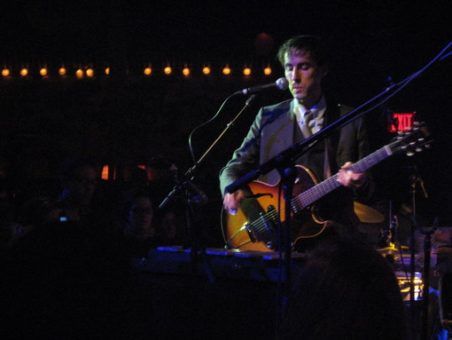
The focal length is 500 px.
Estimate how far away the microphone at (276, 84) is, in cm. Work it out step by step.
Edge pixels: (236, 92), (288, 85)
Actual size across the view ~ 36.6 cm
Size in pixels = sqrt((288 - 236)**2 + (92 - 85)**2) = 52 px
Distance from the camera = focal length * actual size / size in pixels = 500 * 36.6 / 52 = 351.9 cm
